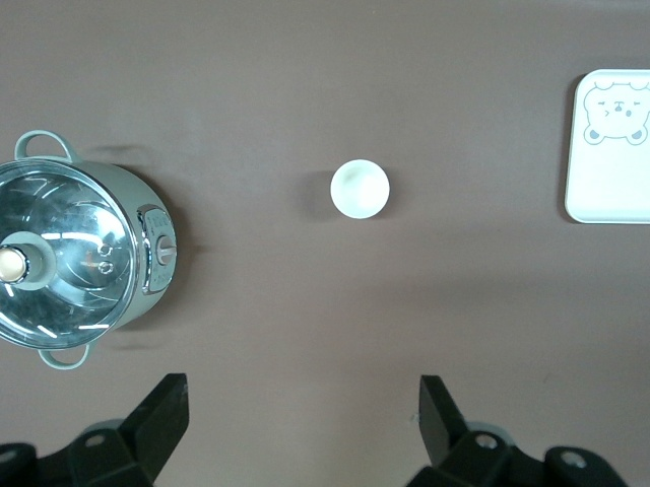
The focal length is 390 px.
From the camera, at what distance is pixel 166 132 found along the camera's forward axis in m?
0.59

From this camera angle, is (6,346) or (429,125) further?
(6,346)

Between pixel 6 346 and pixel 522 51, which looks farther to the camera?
pixel 6 346

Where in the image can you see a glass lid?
(70, 267)

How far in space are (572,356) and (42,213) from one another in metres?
0.83

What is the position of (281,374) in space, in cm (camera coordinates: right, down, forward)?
(-7.6, 20.9, 64.5)

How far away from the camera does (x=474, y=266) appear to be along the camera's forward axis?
0.61 metres

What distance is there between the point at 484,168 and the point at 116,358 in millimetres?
664

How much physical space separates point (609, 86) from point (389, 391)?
1.862 ft

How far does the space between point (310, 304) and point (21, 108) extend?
534mm

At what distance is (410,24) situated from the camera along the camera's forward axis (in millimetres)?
567

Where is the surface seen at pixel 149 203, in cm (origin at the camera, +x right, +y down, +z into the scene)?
(-24.7, -6.2, 54.3)

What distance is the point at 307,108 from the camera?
586 mm

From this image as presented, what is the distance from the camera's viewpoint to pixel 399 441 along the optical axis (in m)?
0.66

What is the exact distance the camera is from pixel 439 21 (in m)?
0.56

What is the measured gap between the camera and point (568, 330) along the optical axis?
62.3cm

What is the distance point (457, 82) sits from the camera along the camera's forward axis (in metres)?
0.58
